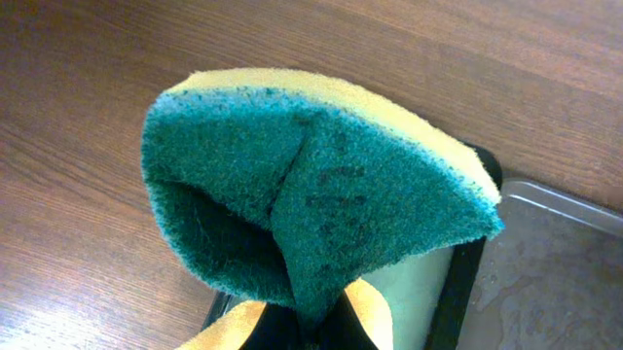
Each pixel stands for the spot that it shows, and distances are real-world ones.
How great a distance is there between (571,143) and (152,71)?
0.440 meters

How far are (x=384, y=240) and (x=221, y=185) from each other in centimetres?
3.6

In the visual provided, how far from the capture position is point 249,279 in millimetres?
74

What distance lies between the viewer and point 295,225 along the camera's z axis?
6.8 centimetres

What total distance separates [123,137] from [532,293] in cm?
41.4

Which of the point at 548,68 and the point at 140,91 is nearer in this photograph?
the point at 140,91

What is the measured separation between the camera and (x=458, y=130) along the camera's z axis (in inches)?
12.70

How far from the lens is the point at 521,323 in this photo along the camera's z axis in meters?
0.286

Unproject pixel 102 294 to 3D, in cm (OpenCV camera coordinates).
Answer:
(-18.0, 10.2, 26.9)

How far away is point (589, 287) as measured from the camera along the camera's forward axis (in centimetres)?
29.7

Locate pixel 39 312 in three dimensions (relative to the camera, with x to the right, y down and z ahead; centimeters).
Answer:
(-23.0, 11.6, 26.3)

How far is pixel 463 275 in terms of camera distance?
26.9 cm

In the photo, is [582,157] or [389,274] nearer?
[389,274]

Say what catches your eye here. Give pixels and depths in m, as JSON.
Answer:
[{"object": "folded sponge", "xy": [321, 185], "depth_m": 0.061}]

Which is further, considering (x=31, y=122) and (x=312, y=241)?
(x=31, y=122)

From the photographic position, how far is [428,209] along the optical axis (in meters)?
0.062

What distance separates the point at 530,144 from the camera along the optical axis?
0.325 metres

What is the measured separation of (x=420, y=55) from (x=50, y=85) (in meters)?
0.376
